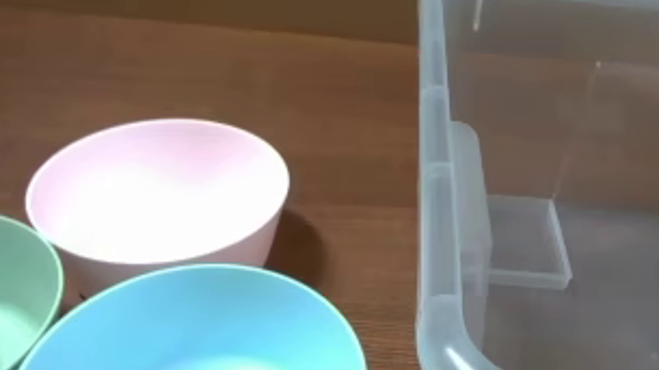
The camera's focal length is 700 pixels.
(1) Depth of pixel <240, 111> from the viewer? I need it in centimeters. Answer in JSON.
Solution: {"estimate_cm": 50.3}
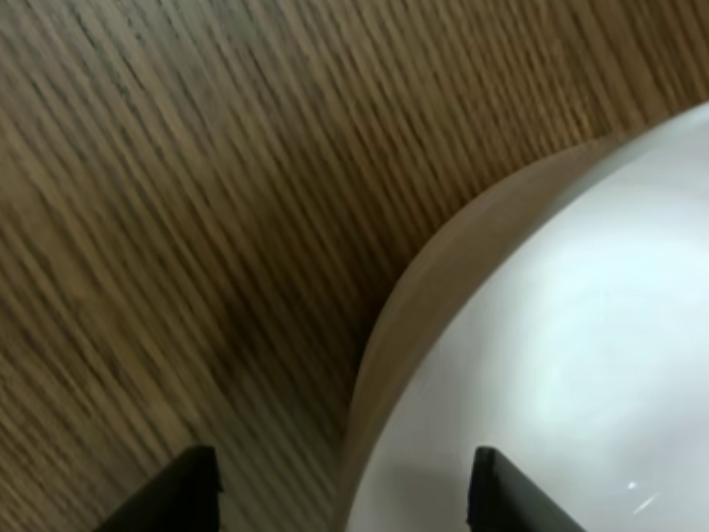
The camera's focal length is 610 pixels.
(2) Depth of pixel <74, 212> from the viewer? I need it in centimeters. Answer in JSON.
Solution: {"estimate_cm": 9.7}
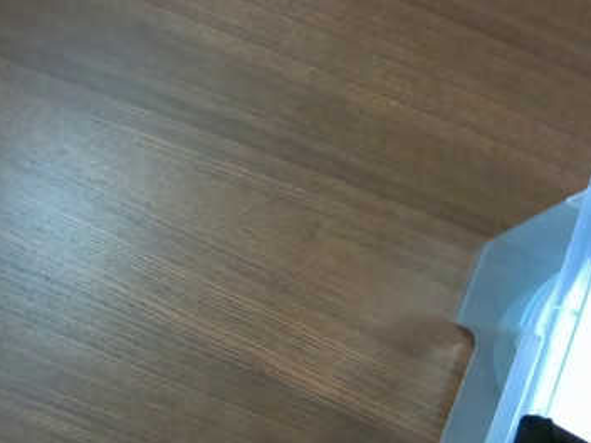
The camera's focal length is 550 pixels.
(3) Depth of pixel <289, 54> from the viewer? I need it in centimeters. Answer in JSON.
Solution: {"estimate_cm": 37.9}
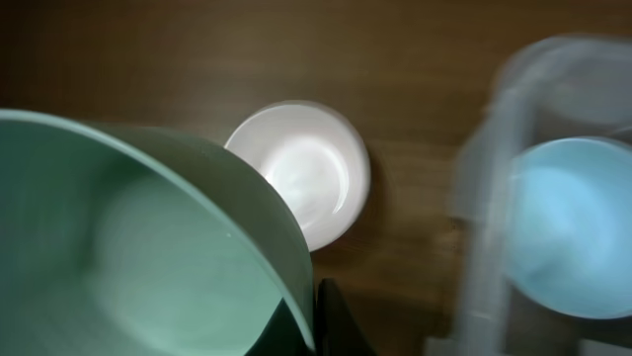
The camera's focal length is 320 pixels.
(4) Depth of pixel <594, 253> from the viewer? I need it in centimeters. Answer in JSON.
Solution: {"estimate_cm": 25.8}
